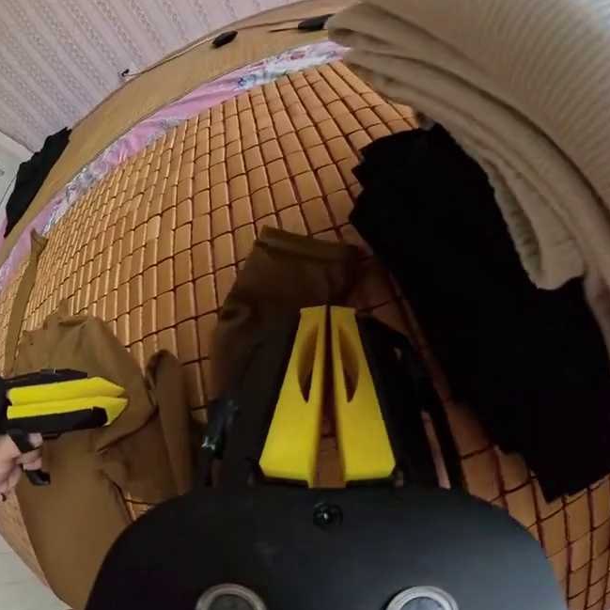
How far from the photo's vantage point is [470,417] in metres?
0.147

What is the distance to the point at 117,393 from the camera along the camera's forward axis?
0.213 meters

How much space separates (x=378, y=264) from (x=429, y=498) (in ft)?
0.575

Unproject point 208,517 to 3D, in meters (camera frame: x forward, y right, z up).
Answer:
(0.043, -0.021, -0.044)

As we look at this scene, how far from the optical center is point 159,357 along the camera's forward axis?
0.689ft

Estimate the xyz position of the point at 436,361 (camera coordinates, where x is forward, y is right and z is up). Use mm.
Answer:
(164, 90, -39)

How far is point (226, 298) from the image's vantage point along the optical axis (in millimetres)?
228

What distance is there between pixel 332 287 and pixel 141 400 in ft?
0.658

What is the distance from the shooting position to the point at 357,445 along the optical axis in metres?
0.062

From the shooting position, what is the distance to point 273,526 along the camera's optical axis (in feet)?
0.135

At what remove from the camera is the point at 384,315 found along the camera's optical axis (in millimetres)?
185

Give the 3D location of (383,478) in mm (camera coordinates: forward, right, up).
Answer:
(54, 19, -43)

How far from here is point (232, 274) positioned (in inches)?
9.25

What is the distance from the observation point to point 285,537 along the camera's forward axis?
39 mm

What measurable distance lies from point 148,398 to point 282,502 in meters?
0.219
